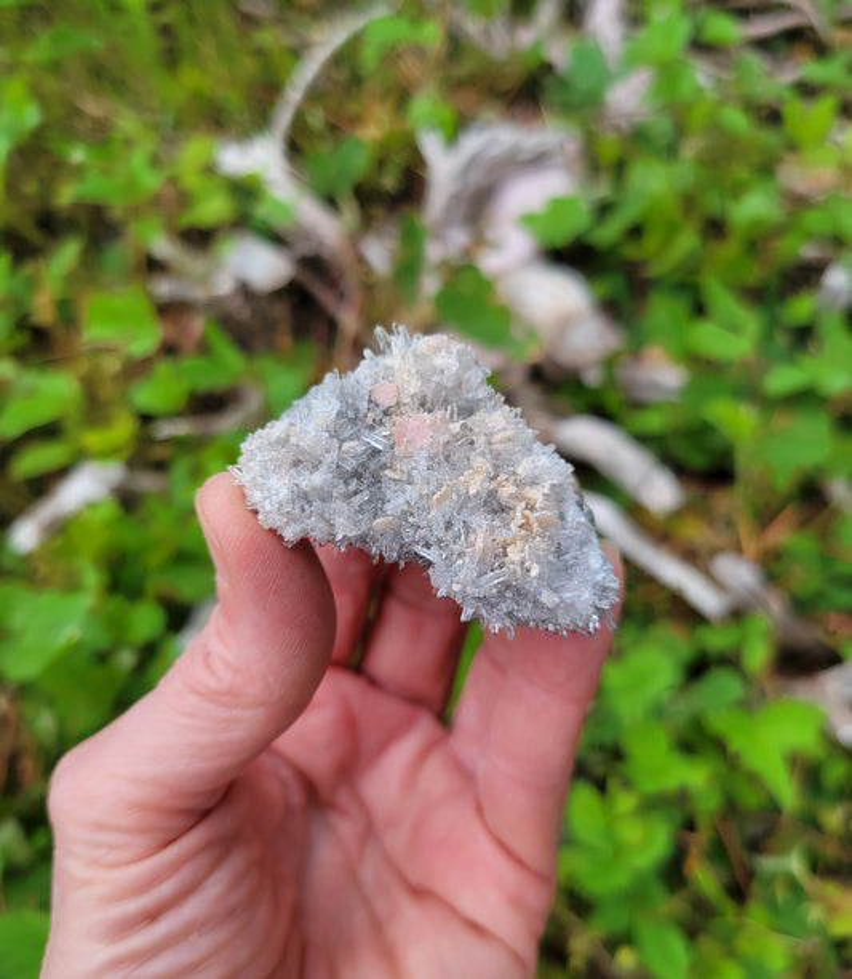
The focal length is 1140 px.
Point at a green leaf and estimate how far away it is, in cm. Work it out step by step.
Pixel: (771, 741)
Opposite edges: (705, 722), (816, 752)
Apparent span = √((816 - 705)² + (752 - 722)²) = 115 px
Real span ≈ 4.7 cm
Distance = focal length · real span / apparent span = 1140 · 4.7 / 115 = 46.6 cm
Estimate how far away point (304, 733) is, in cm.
41.1
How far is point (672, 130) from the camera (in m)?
0.59
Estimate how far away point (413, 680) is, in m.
0.44
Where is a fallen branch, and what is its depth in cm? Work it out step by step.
Pixel: (659, 560)
Opposite edges: (584, 495), (726, 615)
Apparent span = √((726 - 584)² + (615 - 495)²) = 186 px
Real span ≈ 8.6 cm
Distance = focal length · real span / apparent span = 1140 · 8.6 / 186 = 52.7 cm
